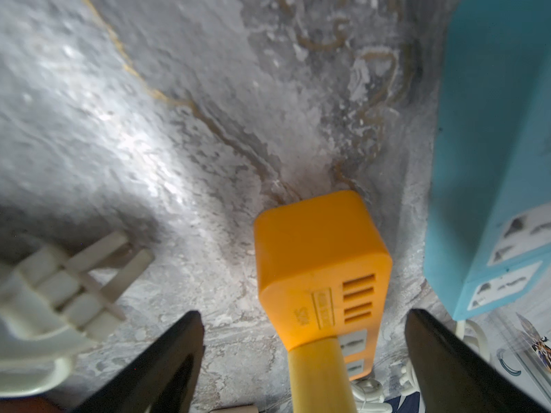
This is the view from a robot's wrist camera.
Before grasping, in my camera's picture, do I need to go up or down to point straight at the power strip at pixel x=540, y=101?
up
Need to align with the orange socket block at pixel x=324, y=263: what's my horizontal and vertical correction? I need it in m. A rough figure will do.
right 0.01 / up 0.04
Sideways, where's the power strip at pixel x=540, y=101 compared to the fingertips? I need it in m. A rough figure will do.
right 0.05
